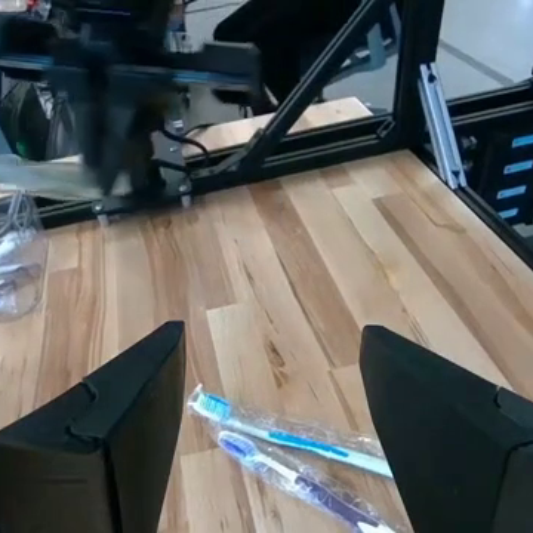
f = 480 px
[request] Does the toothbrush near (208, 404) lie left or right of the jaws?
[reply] left
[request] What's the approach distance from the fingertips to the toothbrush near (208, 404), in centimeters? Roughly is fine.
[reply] 23
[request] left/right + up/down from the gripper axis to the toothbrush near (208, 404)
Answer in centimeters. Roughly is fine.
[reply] left 3; down 18
